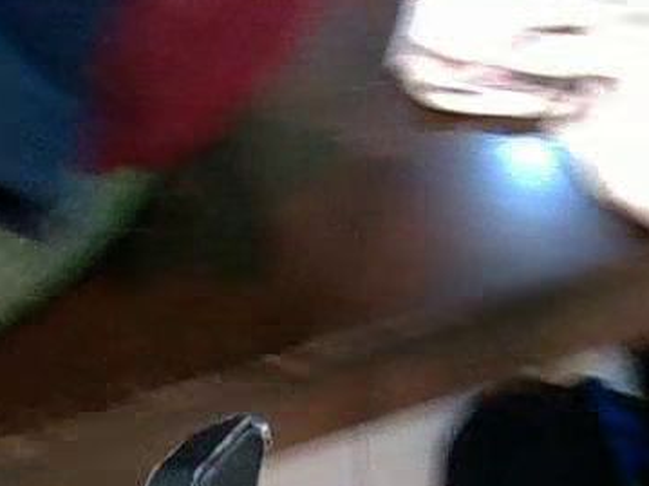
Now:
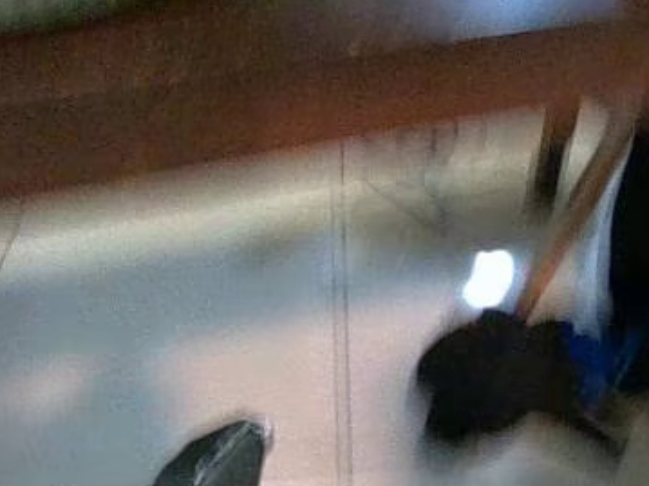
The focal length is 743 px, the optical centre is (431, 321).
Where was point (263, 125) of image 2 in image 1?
out of view
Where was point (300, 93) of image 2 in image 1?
out of view
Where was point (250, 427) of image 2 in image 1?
on the gripper
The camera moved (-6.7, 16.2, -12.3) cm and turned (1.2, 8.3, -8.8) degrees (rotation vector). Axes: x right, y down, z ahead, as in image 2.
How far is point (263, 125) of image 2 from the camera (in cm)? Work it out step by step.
Same point in image 1: out of view, so can't triangulate
Estimated depth ≈ 30.4 cm
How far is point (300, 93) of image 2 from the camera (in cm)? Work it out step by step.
Same point in image 1: out of view, so can't triangulate
Estimated depth ≈ 29.8 cm
